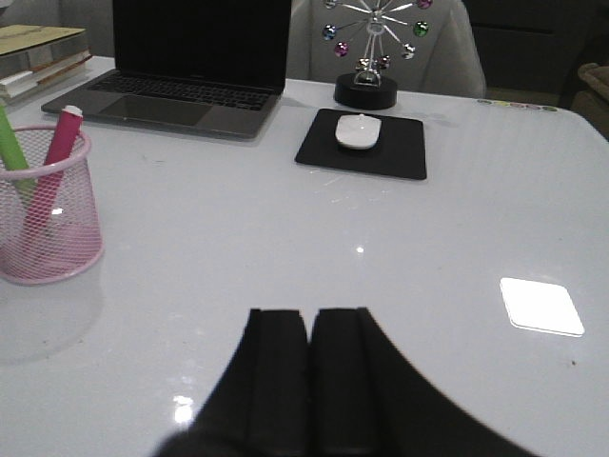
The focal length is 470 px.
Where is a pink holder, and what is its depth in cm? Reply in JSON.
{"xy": [49, 223], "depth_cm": 34.6}
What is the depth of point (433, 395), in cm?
8.3
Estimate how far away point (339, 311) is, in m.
0.114
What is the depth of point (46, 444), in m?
0.261
